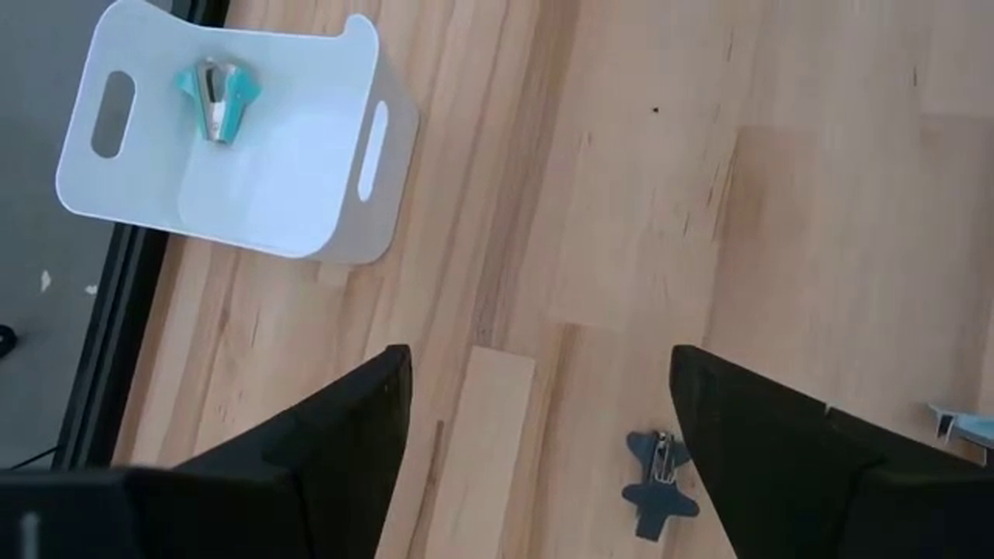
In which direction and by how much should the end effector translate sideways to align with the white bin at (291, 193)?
Left: 16.2 cm.
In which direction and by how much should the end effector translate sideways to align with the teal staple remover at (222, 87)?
Left: 21.1 cm.
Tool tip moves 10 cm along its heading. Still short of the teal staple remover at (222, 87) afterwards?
Yes.
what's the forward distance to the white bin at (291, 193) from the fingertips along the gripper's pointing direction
26.4 cm.
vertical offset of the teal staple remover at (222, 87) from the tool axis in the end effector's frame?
Up: 6.6 cm.
